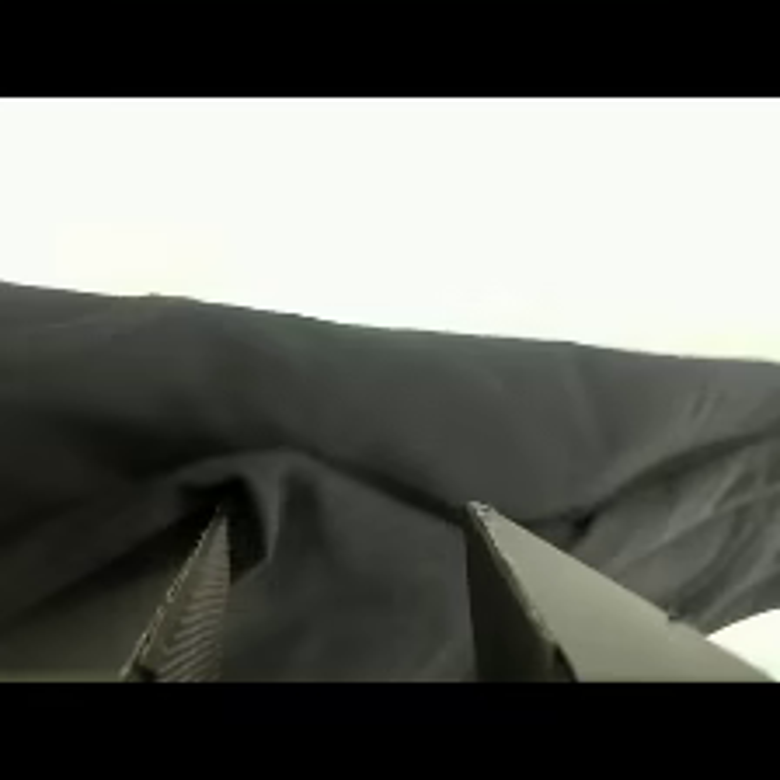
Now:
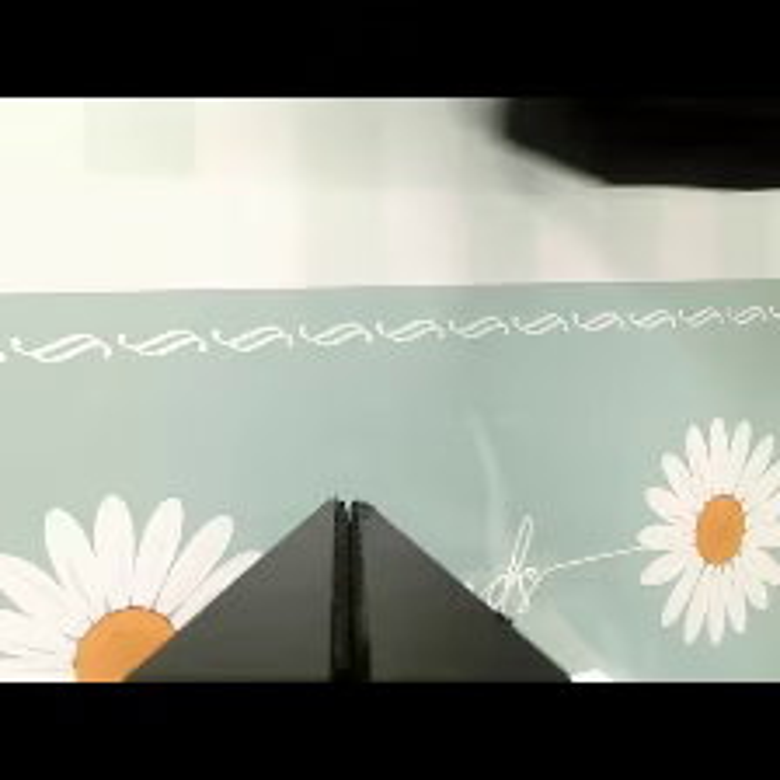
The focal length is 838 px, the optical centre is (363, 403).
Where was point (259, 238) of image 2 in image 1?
out of view
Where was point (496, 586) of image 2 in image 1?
out of view
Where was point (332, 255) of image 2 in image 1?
out of view
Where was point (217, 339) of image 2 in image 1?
out of view
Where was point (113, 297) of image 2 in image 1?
out of view
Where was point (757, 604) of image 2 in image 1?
out of view
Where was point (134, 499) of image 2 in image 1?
out of view
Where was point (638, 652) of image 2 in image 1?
out of view
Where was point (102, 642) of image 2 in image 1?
out of view
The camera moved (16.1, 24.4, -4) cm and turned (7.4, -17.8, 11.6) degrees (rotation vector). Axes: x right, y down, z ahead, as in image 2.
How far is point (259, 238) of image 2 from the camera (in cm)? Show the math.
Same point in image 1: out of view, so can't triangulate
Depth by eye ≈ 31.6 cm
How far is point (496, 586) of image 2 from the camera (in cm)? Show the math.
Same point in image 1: out of view, so can't triangulate
Depth by eye ≈ 38.1 cm
